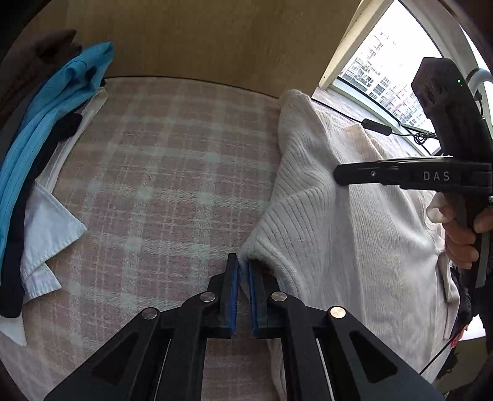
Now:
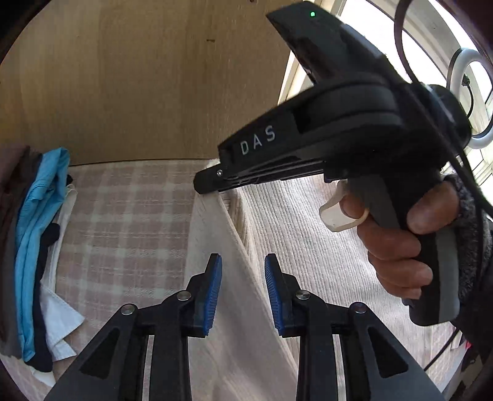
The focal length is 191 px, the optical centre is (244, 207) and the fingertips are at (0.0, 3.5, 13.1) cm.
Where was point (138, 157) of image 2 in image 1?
[186, 76]
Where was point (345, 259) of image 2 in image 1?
[377, 207]
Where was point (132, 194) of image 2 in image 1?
[176, 104]
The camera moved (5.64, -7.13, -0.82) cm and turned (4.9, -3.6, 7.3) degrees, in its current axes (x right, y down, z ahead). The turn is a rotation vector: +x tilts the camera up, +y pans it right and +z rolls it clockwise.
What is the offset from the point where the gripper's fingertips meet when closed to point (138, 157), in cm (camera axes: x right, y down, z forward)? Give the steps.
Match in image 1: (186, 76)
Lens distortion: too large to triangulate
Estimated depth ≈ 21.3 cm
Right of the camera ≈ -13.8 cm
Down from the camera ≈ -6.4 cm
From the fingertips = (right, down, depth) - fingertips = (-13.8, -6.4, 21.3) - (0.0, 3.5, 13.1) = (-13.8, -9.9, 8.2) cm
Between the fingers? no
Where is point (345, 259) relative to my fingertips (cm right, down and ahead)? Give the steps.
Match in image 1: (377, 207)
Lens distortion: too large to triangulate
Estimated depth ≈ 20.1 cm
Right of the camera ≈ 12.2 cm
Down from the camera ≈ 6.2 cm
From the fingertips = (right, down, depth) - fingertips = (12.2, 6.2, 20.1) - (0.0, 3.5, 13.1) = (12.2, 2.7, 7.0) cm
Between the fingers? no
